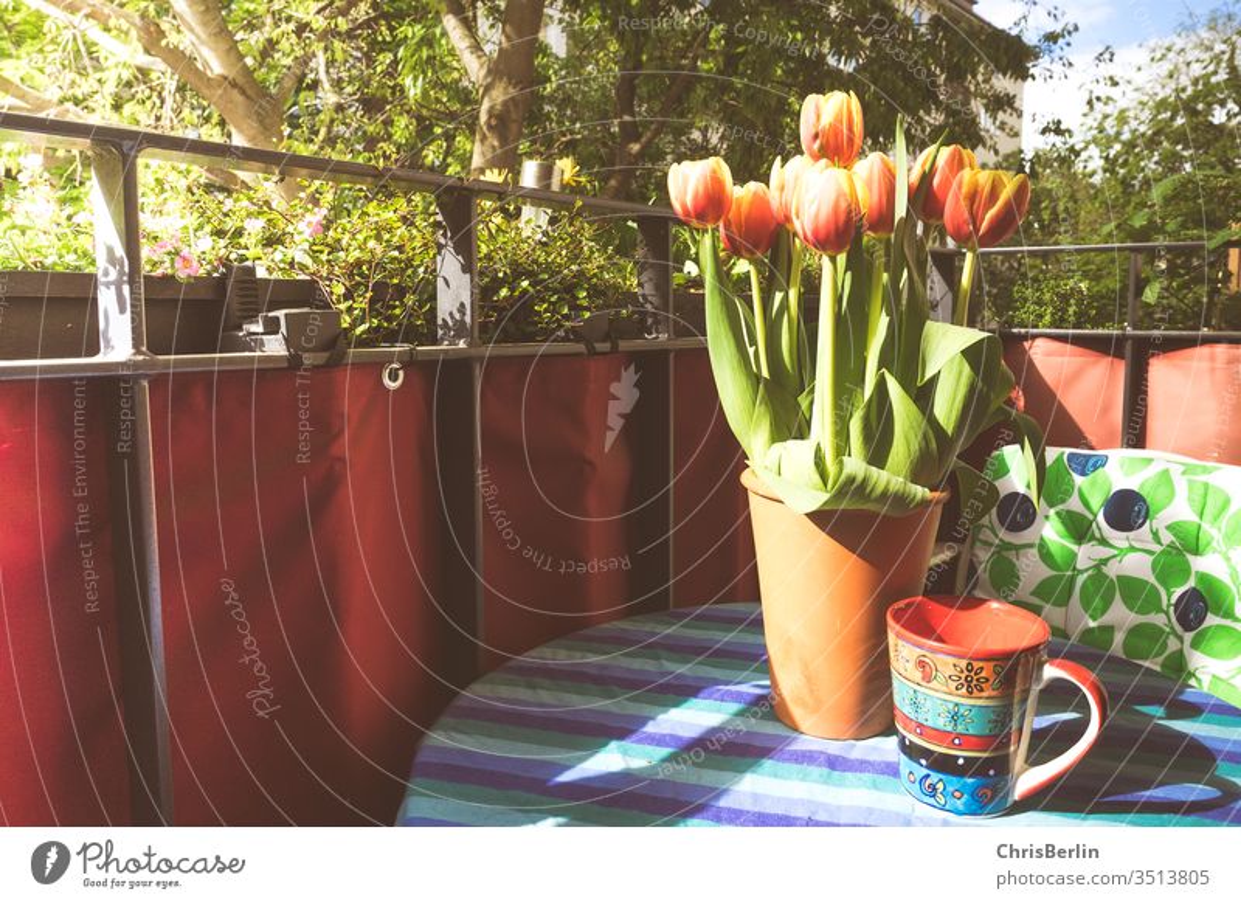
Which has the larger distance to the camera, the terracotta flower pot or the point at (x=242, y=740)? Return JSON.
Answer:
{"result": "point at (x=242, y=740)"}
Please compute the straight-line distance between the terracotta flower pot at (x=835, y=607) and the colorful ceramic mug at (x=976, y=702). In centimeters, please. Return JSON.
Answer:
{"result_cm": 10.7}
depth from camera for the tulip bouquet
In centimeters, please. Return JSON.
Answer:
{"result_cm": 72.9}
What's the spatial distance between the green tulip leaf at (x=728, y=346) and the tulip bouquet at (x=867, y=325)? In centimeters, please. Return JSON.
Answer:
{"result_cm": 8.6}
Please compare the point at (x=357, y=433) and the colorful ceramic mug and say which is nearer to the camera. Return JSON.
Answer:
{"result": "colorful ceramic mug"}
Estimate how far from the lens the green tulip leaf at (x=728, y=346) is. In centimeters, please. Return JSON.
Answer:
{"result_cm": 75.3}
how far away is the point at (x=385, y=365) from the camera in this shot
In centimeters, please. Return JSON.
Answer:
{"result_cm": 90.7}
